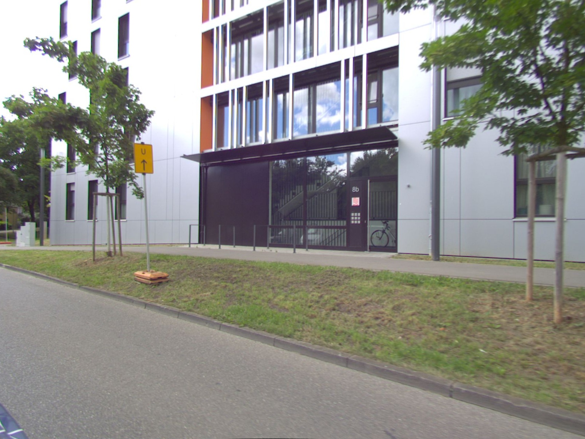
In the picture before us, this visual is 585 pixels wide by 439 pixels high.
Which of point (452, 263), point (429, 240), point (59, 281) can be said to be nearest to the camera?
point (452, 263)

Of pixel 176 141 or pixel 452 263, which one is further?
pixel 176 141

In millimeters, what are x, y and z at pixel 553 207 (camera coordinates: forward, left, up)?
(9561, -6568, 298)

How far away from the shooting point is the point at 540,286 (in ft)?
16.5

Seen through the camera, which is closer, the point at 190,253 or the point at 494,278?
the point at 494,278

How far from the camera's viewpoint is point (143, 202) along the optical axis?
17687mm

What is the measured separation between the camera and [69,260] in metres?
11.1

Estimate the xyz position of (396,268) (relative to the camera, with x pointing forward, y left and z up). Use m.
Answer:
(7.27, -2.03, -0.93)

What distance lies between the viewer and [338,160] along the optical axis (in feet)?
51.6

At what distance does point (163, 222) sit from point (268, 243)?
6.00 m

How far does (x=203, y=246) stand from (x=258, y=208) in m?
2.58

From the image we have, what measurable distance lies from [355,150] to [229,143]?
5.22 meters

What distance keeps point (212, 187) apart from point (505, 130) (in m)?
12.2

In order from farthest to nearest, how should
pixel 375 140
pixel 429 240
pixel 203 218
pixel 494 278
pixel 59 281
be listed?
pixel 203 218 > pixel 375 140 > pixel 429 240 > pixel 59 281 > pixel 494 278

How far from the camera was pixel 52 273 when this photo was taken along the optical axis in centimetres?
937

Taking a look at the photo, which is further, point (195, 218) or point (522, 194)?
point (195, 218)

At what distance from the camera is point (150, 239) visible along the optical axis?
17358mm

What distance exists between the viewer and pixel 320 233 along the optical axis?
15746mm

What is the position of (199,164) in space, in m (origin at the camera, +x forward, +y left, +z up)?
(15.77, 4.07, 2.33)

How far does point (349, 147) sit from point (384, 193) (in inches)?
181

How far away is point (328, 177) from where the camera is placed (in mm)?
14413

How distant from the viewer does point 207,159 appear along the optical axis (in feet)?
50.7

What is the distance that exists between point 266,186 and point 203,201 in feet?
11.0
